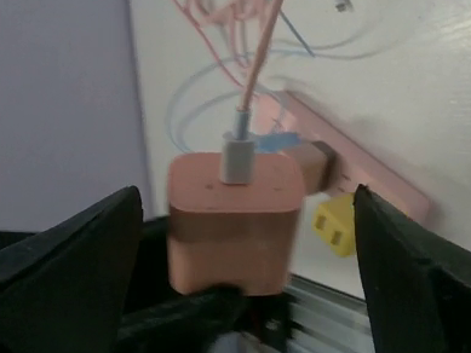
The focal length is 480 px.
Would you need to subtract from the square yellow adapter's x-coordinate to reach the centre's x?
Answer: Yes
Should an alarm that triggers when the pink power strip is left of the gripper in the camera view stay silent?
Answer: Yes
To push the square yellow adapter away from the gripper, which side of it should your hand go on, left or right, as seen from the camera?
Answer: Left
